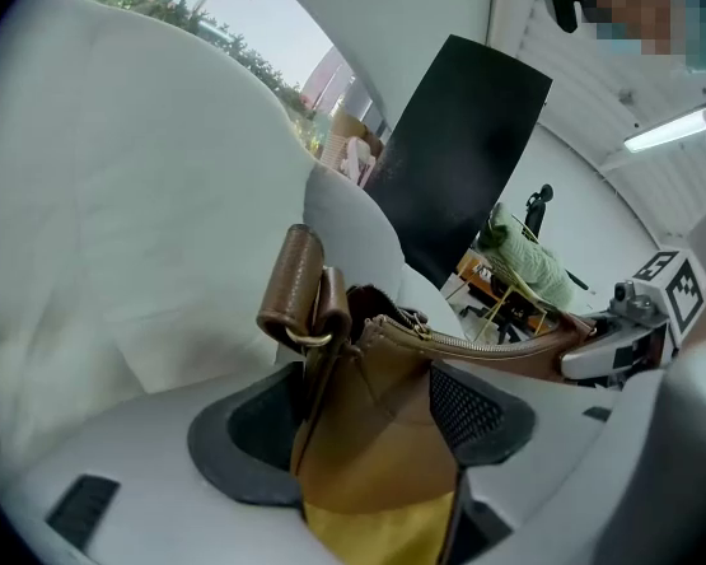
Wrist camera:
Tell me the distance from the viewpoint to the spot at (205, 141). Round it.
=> 0.10 metres
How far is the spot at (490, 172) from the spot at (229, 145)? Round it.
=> 0.55 metres
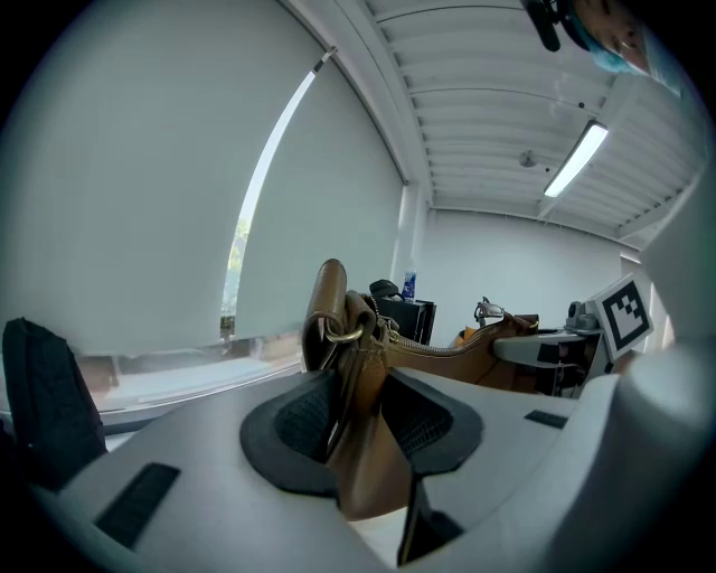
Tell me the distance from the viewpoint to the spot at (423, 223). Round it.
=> 2.41 metres
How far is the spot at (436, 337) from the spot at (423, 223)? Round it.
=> 1.84 metres
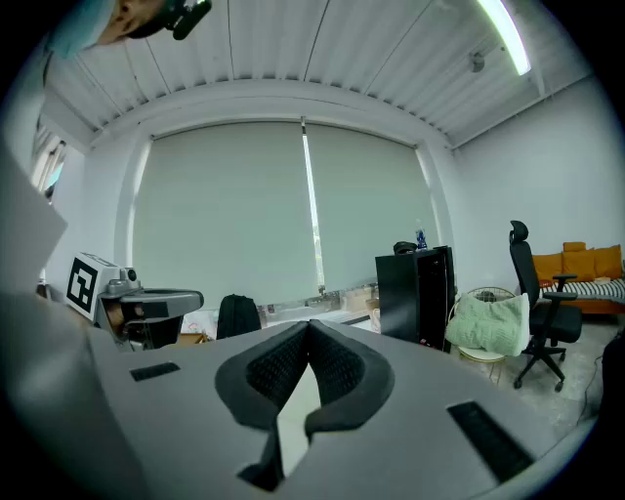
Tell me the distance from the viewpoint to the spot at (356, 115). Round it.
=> 1.29 metres
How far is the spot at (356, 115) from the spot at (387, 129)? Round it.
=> 0.47 metres
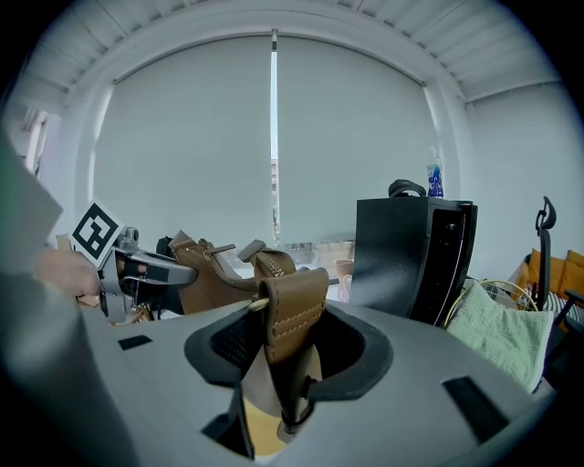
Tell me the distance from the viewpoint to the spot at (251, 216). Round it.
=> 0.81 metres
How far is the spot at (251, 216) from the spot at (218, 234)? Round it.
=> 0.24 metres
